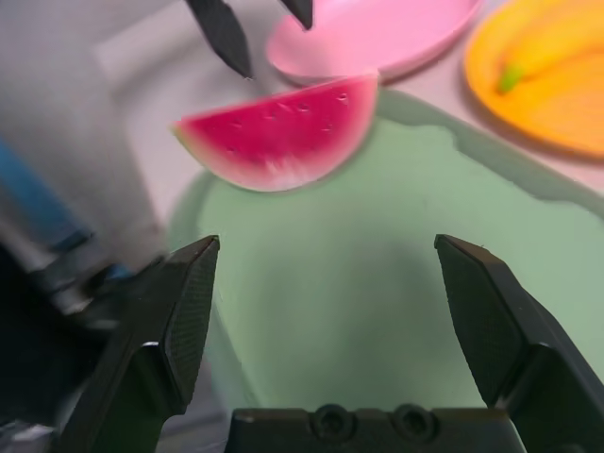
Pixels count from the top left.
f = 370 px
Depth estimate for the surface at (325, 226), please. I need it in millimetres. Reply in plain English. The depth of the surface at (325, 226) is 230 millimeters.
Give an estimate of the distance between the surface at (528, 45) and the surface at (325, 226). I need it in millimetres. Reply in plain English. The surface at (528, 45) and the surface at (325, 226) sit about 169 millimeters from each other.
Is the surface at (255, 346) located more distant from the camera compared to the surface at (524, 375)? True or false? true
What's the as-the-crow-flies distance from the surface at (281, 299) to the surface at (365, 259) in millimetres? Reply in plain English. The distance separating the surface at (281, 299) and the surface at (365, 259) is roughly 52 millimeters.
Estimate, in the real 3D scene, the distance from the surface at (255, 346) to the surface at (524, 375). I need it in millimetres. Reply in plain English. Measured in 3D, the distance from the surface at (255, 346) to the surface at (524, 375) is 142 millimeters.
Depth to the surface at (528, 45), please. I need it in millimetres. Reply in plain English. The surface at (528, 45) lies at roughly 228 millimeters from the camera.
